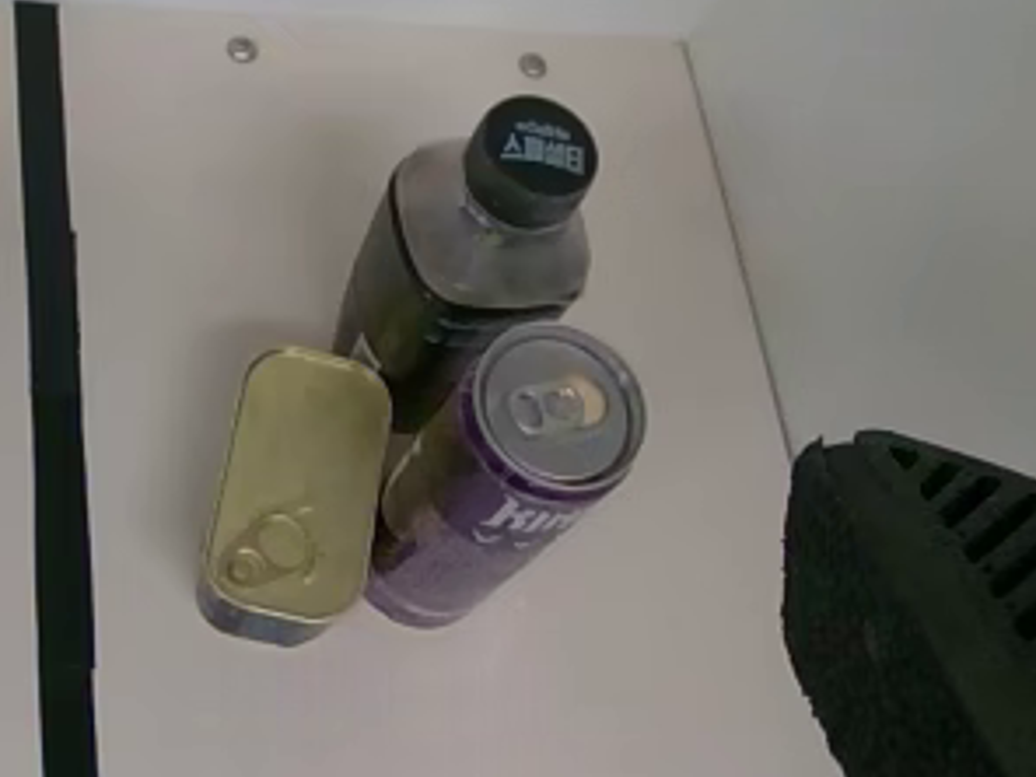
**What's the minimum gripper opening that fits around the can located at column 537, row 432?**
52 millimeters

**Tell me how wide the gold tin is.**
54 millimeters

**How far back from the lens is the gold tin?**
483 millimeters

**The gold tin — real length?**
106 millimeters

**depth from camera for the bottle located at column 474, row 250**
447 millimeters

